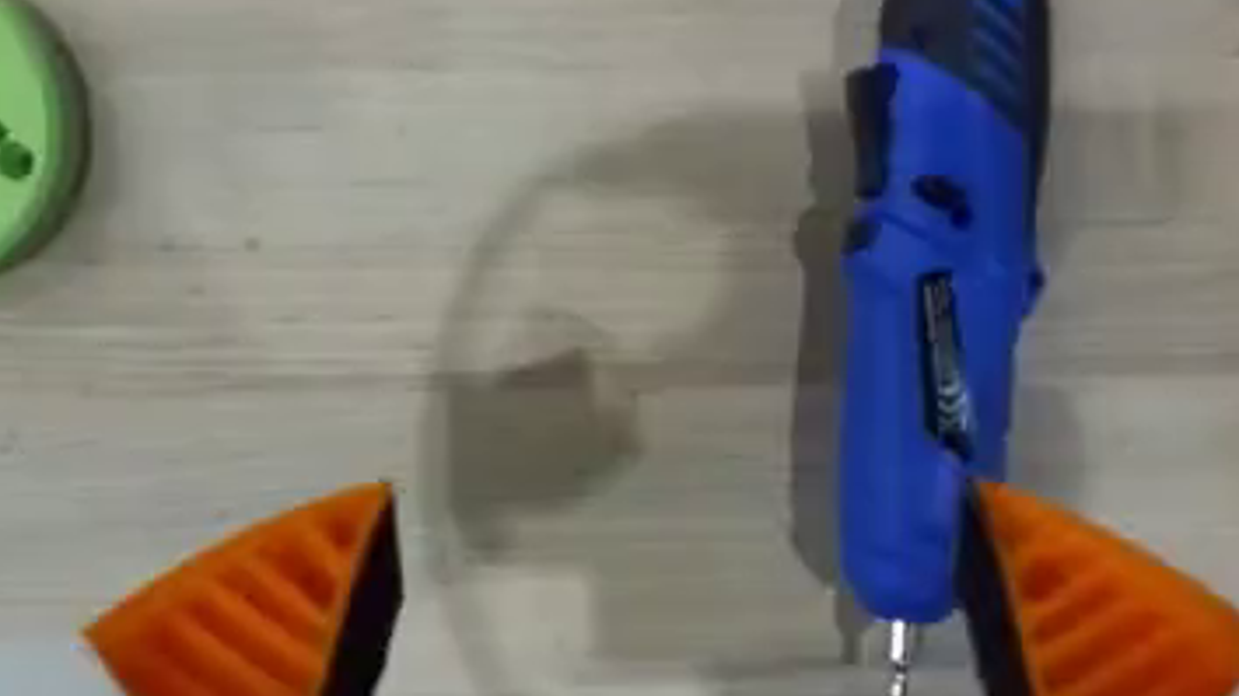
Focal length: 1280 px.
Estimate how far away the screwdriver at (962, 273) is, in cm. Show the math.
Actual size ≈ 5.3 cm
Edges: (841, 269), (1040, 277)
Size in the image = √((1040 - 841)² + (277 - 269)²) = 199 px
Distance from the camera = focal length · actual size / size in the image = 1280 · 5.3 / 199 = 34.1 cm
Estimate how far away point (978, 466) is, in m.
0.34
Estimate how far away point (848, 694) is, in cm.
38.8
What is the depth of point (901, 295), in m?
0.33
